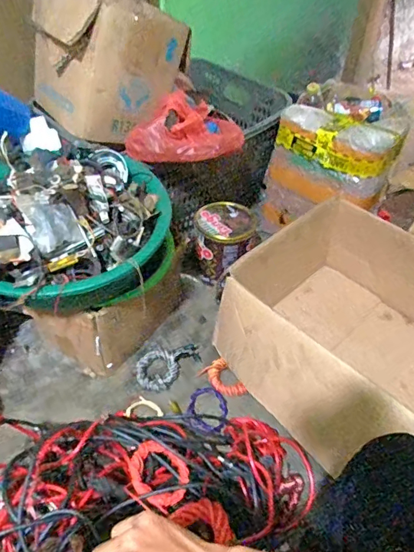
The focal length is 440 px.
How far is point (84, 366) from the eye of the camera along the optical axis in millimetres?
914

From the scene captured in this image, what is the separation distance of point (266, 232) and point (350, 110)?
0.363 meters

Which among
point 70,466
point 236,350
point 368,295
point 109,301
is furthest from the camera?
point 368,295

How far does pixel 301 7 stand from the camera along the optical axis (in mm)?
1451

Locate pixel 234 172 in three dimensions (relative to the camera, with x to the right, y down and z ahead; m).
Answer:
(0.070, -0.264, 1.131)

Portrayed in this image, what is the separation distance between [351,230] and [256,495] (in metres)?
0.629

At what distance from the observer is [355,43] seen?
1.411 meters

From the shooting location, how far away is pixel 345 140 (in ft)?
3.268

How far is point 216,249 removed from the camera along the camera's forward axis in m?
1.014

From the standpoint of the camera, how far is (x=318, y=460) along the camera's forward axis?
0.719 metres

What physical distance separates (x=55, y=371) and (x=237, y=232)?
1.664ft

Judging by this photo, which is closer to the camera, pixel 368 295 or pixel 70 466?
pixel 70 466

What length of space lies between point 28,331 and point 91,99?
50.9 cm

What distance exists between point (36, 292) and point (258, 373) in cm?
39.6

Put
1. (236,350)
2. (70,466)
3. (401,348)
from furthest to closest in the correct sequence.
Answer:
(401,348) → (236,350) → (70,466)

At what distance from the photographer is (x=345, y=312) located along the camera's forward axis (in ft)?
3.286

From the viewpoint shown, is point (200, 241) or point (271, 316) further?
point (200, 241)

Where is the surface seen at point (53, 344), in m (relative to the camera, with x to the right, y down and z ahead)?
(-0.337, 0.149, 0.972)

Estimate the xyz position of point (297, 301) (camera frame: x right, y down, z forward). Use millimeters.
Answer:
(213, 59, 1041)

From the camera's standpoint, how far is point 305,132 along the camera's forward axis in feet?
3.412

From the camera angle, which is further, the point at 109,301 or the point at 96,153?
the point at 96,153

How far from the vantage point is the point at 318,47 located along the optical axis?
1.480m

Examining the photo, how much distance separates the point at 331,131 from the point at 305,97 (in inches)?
9.89
